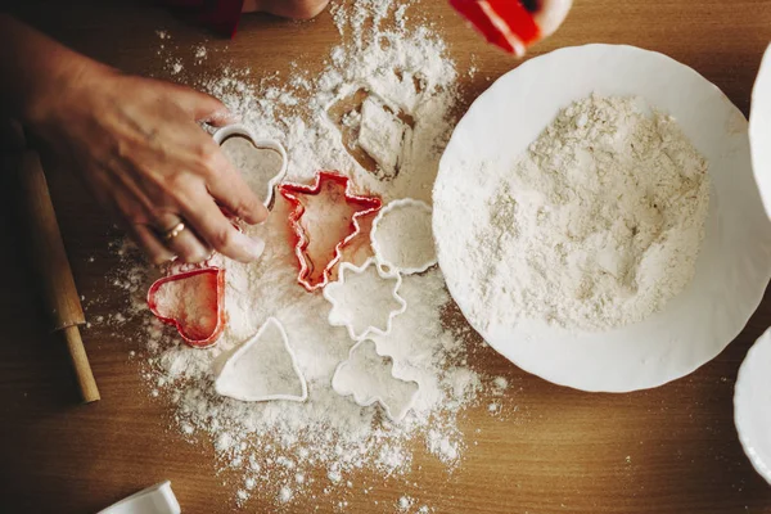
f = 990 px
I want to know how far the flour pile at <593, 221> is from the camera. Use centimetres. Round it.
69
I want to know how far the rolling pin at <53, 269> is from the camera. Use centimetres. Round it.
71
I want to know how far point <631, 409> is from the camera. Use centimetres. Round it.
71
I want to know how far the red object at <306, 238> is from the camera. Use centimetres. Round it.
72
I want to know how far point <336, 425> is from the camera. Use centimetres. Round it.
72
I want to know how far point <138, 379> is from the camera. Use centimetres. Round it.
73
